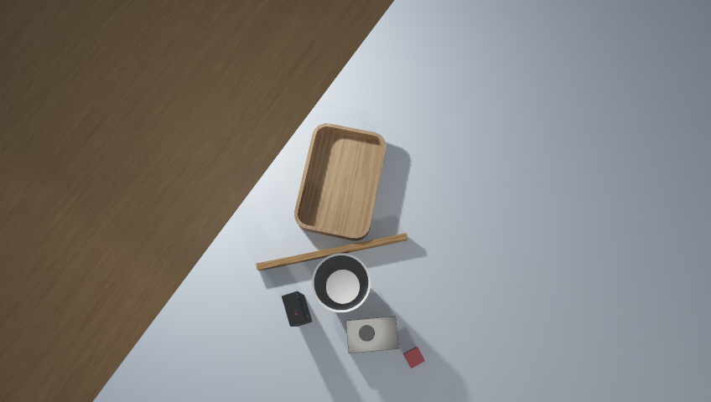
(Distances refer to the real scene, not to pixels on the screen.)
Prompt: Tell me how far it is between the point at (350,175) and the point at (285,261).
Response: 17.3 centimeters

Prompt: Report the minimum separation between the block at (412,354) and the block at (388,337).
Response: 1.1 centimeters

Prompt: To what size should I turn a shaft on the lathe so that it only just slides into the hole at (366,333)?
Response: 2.4 centimeters

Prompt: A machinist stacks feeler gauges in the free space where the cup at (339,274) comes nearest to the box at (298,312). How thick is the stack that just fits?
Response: 1.9 centimeters

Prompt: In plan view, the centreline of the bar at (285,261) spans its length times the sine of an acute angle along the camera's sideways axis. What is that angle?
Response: 80 degrees

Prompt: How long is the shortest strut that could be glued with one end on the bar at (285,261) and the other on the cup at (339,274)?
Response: 1.8 centimeters

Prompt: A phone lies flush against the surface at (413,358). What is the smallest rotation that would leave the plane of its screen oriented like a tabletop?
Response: 1 degree

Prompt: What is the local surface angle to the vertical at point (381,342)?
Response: 90 degrees

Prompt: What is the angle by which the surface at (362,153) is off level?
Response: 0 degrees

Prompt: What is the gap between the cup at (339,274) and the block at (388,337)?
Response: 1.9 centimeters

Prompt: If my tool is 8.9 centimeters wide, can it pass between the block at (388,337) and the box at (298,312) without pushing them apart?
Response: No

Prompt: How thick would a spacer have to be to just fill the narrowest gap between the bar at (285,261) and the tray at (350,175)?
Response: 0.6 centimeters

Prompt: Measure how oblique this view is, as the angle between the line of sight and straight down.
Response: 12 degrees

